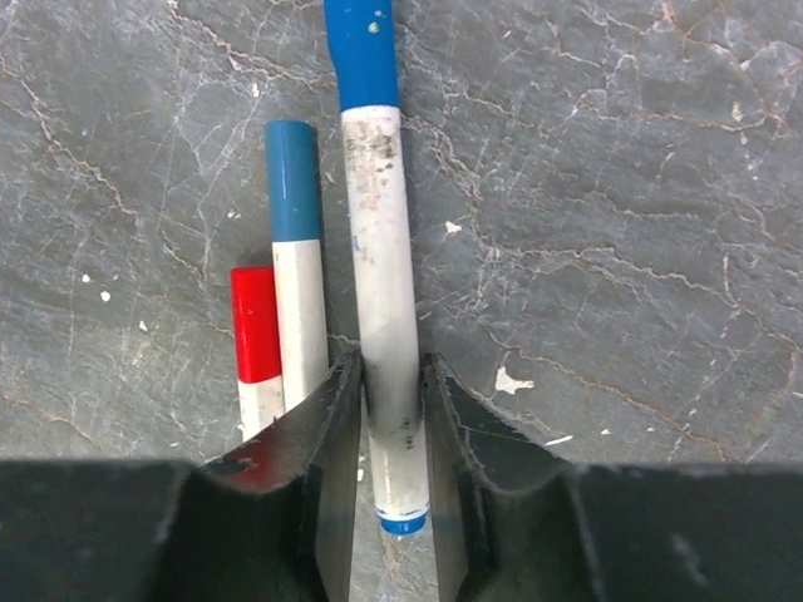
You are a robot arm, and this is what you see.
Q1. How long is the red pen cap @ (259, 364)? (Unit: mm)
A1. Roughly 31 millimeters at its longest.

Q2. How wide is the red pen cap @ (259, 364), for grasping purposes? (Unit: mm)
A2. Probably around 11 millimeters.

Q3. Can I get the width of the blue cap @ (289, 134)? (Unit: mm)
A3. It's about 12 millimeters across.

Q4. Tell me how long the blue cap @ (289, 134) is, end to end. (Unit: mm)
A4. 30 millimeters, roughly.

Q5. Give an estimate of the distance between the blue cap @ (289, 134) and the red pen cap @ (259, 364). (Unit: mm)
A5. Around 60 millimeters.

